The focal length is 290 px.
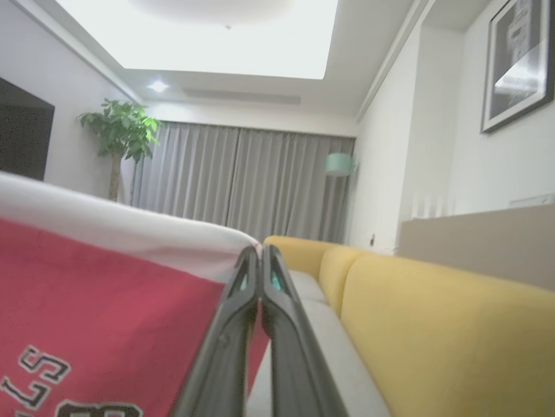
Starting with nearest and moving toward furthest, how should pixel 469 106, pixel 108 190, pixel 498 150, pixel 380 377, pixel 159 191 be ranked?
pixel 380 377, pixel 498 150, pixel 469 106, pixel 108 190, pixel 159 191

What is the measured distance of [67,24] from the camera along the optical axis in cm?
250.6

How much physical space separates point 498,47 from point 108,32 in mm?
3052

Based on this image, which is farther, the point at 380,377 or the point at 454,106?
the point at 454,106

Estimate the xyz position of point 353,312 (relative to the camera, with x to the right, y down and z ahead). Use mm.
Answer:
(348, 476, 1295)

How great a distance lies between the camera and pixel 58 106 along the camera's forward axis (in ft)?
8.630

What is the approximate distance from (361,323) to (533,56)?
1.307m

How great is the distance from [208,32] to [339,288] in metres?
2.408

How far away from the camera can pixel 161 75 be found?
3471mm

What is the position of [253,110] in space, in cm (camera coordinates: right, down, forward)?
(-33.2, -132.4, 396.4)

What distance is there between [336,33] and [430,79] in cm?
94.8

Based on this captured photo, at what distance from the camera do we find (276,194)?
391.3 cm

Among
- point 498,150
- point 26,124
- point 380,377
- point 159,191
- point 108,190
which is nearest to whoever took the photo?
point 380,377

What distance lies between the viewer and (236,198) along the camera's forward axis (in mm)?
3928

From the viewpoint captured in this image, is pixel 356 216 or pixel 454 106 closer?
pixel 454 106

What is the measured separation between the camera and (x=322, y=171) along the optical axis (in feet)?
12.856

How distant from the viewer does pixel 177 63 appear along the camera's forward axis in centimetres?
311.0

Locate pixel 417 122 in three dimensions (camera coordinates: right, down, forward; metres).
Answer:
(0.879, -0.539, 1.898)

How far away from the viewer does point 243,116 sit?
396.2 cm

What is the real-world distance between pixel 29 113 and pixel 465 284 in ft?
10.219

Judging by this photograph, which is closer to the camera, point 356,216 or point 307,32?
point 307,32

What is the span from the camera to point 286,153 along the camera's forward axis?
3959 millimetres

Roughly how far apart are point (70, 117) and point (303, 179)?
8.995 feet
